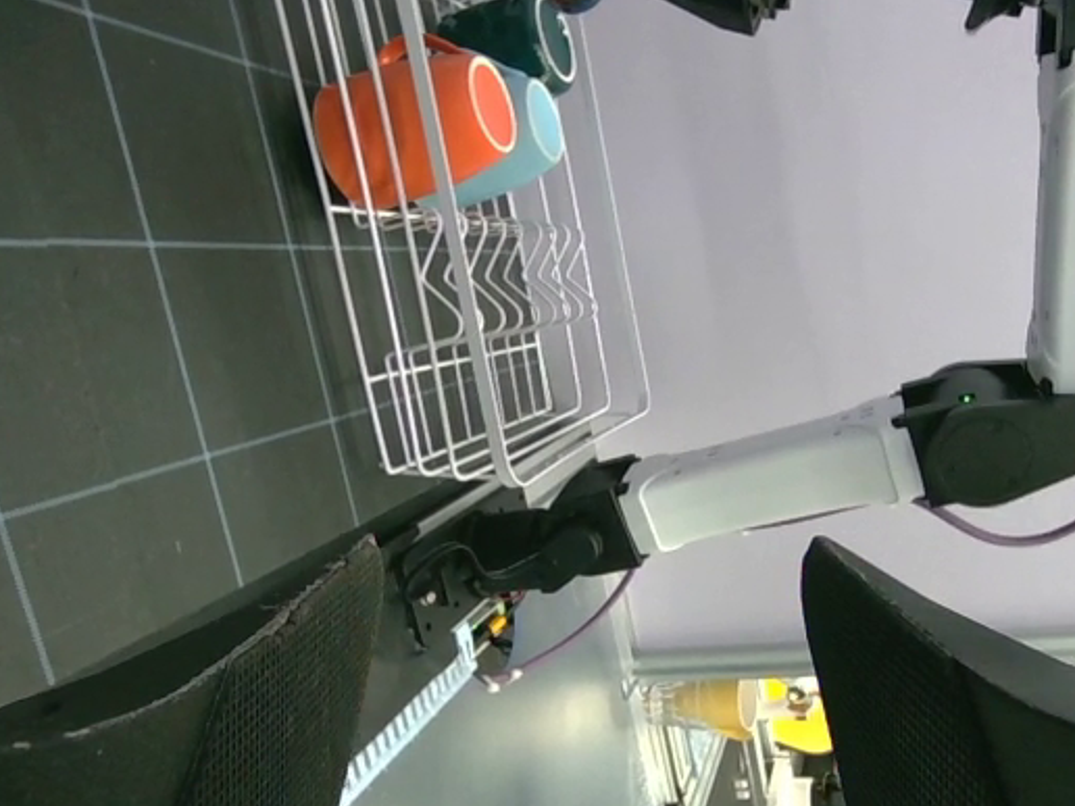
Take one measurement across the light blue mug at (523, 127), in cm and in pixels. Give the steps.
True span ≈ 8.0 cm
Edges: (500, 194), (540, 82)
Span in the image = sqrt((540 - 500)^2 + (194 - 82)^2) = 119 px
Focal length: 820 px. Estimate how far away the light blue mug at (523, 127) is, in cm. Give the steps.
Distance from the camera = focal length * true span / span in the image = 820 * 8.0 / 119 = 55.1 cm
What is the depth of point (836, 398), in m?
0.819
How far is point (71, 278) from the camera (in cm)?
36.0
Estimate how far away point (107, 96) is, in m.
0.387
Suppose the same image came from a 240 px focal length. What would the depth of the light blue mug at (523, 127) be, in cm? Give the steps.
Distance from the camera = focal length * true span / span in the image = 240 * 8.0 / 119 = 16.1 cm
